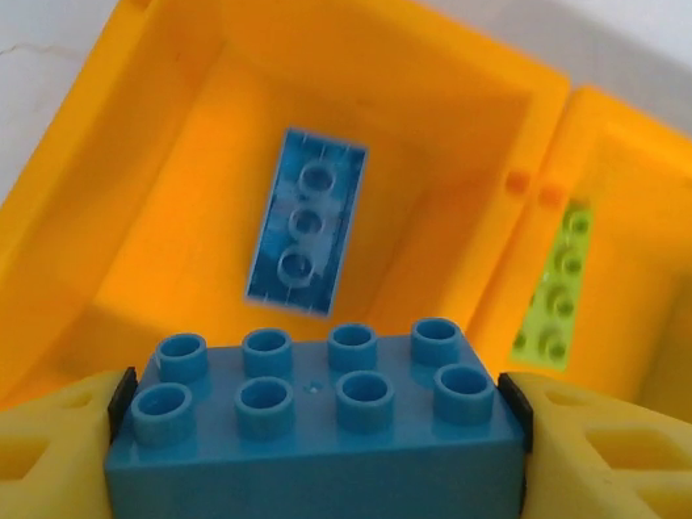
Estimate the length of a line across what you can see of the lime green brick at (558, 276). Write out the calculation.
Actual span ≈ 6.2 cm
Edges: (537, 364), (577, 204)
Apparent span = √((577 − 537)² + (364 − 204)²) = 165 px
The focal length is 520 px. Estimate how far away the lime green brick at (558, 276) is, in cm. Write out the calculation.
Distance from the camera = focal length × actual span ÷ apparent span = 520 × 6.2 ÷ 165 = 19.5 cm
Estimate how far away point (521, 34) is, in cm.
22.8
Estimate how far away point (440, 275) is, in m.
0.145
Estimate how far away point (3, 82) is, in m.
0.203
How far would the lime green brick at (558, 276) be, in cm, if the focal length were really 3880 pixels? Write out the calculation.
Distance from the camera = focal length × actual span ÷ apparent span = 3880 × 6.2 ÷ 165 = 145.8 cm
